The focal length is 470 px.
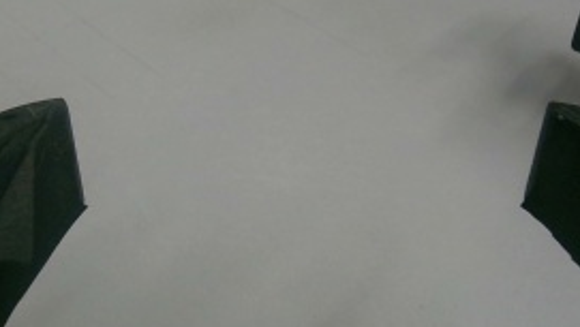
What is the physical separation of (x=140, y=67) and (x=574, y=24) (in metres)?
0.38

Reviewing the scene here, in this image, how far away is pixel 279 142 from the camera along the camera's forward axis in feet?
0.78

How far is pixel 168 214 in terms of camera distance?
19.5 centimetres

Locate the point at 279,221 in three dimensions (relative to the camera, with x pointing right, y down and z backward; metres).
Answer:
(-0.005, 0.025, -0.205)

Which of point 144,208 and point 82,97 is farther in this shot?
point 82,97

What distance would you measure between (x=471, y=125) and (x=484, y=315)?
12.8 centimetres

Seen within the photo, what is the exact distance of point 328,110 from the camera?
0.869 feet

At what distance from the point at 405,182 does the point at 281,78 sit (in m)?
0.10

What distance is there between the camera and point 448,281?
200 mm

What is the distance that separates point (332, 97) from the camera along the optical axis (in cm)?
27.4

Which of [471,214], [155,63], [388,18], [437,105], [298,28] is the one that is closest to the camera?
[471,214]

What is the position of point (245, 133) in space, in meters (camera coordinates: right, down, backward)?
(-0.023, -0.015, -0.238)

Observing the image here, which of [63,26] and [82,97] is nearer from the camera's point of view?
[82,97]

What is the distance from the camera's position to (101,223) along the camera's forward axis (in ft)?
0.61

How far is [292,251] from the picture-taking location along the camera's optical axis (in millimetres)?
195

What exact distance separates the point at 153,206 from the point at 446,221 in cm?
13.5

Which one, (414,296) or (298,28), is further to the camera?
(298,28)

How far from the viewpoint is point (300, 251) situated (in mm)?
196

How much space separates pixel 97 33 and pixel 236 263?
17.3cm

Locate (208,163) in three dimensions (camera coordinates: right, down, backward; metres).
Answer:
(-0.038, 0.000, -0.219)

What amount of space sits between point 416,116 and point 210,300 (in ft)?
0.55

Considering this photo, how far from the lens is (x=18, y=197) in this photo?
0.229 ft

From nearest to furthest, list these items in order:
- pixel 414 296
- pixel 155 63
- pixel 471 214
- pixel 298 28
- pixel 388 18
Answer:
pixel 414 296
pixel 471 214
pixel 155 63
pixel 298 28
pixel 388 18
